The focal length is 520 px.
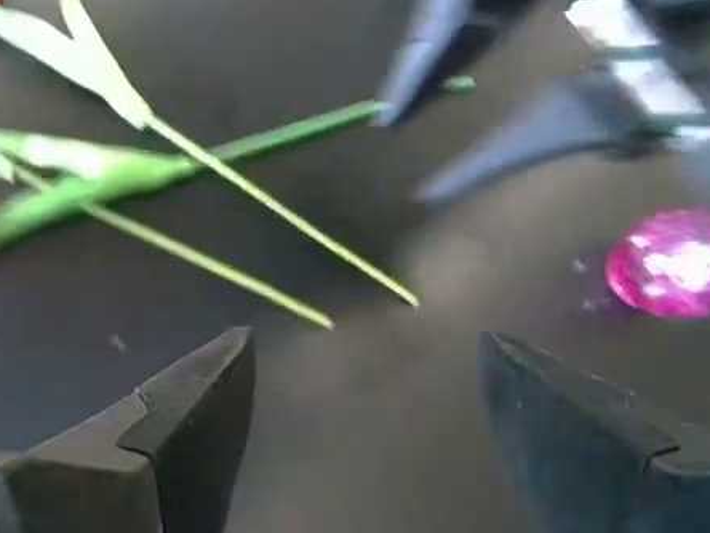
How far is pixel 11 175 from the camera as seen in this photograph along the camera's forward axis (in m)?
0.27

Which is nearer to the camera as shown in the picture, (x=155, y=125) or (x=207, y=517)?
(x=207, y=517)

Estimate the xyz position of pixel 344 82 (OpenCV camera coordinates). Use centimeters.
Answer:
(-0.7, -11.4, 32.1)

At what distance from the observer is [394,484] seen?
0.28 meters

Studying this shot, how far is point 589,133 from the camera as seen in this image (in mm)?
154

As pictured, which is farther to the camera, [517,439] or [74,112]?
[74,112]

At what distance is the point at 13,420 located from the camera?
241 millimetres

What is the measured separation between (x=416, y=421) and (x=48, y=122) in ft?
0.86

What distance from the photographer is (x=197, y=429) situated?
7.0 cm

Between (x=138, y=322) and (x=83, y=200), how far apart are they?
70mm

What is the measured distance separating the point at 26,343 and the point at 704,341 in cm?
39.4

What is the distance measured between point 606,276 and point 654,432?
0.29m

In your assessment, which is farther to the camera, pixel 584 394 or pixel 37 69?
pixel 37 69

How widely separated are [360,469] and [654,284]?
0.19 metres

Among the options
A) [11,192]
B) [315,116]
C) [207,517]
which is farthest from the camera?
[315,116]

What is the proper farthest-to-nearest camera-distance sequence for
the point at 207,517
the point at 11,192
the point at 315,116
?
the point at 315,116, the point at 11,192, the point at 207,517

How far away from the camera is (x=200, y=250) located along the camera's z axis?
0.28 metres

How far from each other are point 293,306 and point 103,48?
0.19 meters

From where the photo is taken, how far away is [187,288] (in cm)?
27.3

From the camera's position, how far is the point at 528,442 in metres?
0.09

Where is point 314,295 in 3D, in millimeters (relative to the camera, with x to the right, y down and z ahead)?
(-23, 16, 288)

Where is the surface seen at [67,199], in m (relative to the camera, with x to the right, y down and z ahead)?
(-0.150, -0.035, 0.260)

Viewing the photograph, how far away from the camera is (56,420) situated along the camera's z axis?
246 mm
